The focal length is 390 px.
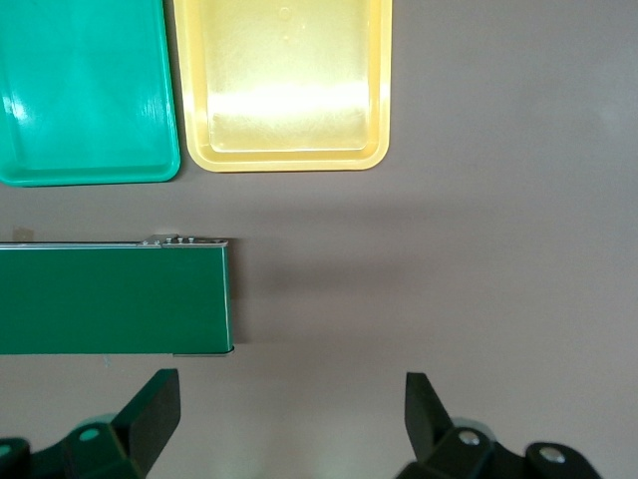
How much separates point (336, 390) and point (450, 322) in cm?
20.9

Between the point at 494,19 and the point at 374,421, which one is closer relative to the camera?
the point at 494,19

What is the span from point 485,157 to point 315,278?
0.971ft

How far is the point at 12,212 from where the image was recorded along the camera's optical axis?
544mm

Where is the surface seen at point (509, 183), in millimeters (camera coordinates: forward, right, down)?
(543, 267, -82)

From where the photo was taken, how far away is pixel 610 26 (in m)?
0.50

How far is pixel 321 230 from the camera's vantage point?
555 mm

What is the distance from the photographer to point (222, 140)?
1.726 feet

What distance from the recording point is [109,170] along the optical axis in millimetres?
526

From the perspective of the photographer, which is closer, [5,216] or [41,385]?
[5,216]

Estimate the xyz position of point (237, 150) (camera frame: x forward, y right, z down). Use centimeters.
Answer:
(53.0, -11.5, -12.5)

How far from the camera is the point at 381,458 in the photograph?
2.124 feet

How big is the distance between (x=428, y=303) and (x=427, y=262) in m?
0.07

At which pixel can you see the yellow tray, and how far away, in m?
(285, 161), 0.514 m

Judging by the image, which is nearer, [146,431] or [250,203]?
[146,431]

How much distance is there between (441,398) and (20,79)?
0.76 m

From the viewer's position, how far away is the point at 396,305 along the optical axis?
0.58 meters

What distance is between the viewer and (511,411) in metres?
0.63
